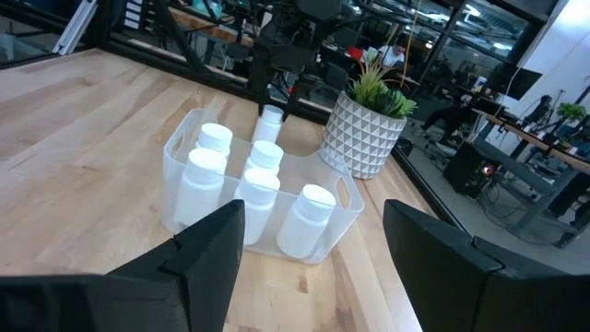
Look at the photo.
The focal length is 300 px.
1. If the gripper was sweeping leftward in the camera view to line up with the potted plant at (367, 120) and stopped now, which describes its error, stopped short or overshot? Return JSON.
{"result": "overshot"}
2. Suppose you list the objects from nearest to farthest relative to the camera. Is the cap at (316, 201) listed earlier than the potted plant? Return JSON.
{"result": "yes"}
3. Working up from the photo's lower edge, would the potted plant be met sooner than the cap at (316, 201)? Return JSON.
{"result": "no"}
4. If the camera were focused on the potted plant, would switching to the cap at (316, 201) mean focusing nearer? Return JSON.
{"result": "yes"}
